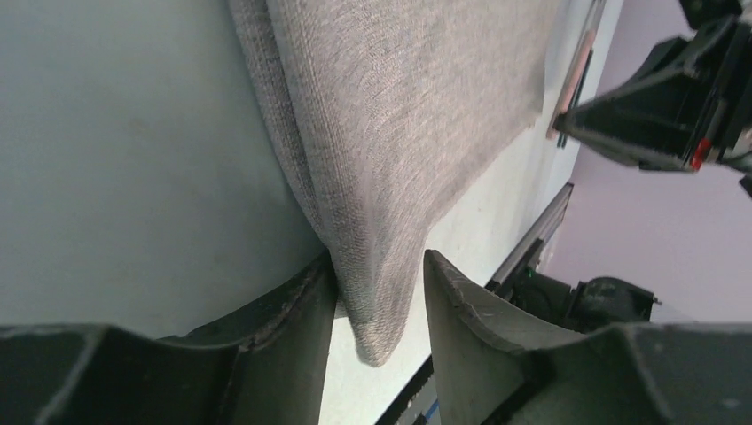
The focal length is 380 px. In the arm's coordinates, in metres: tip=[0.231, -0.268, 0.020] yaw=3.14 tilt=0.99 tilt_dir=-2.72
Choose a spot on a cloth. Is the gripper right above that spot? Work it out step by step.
Cloth: pixel (398, 81)
Spot straight below the gripper: (373, 259)
Error right in the picture ~ 0.031 m
Error up in the picture ~ 0.061 m
Picture right, in the arm's axes = (cos(yaw), sin(yaw)) = (cos(3.14), sin(3.14)) = (-1.000, 0.002)
Picture up, in the arm's axes = (-sin(yaw), cos(yaw)) = (-0.002, -1.000)
Move = error right * picture right + error up * picture up = 0.031 * (-1.000, 0.002) + 0.061 * (-0.002, -1.000) = (-0.031, -0.061) m
Goal = tip + move = (0.231, -0.268) + (-0.031, -0.061) = (0.200, -0.329) m
Length of the move = sqrt((-0.031)**2 + (-0.061)**2) = 0.068 m
Lined up (within 0.02 m)? 0.068 >= 0.02, so no
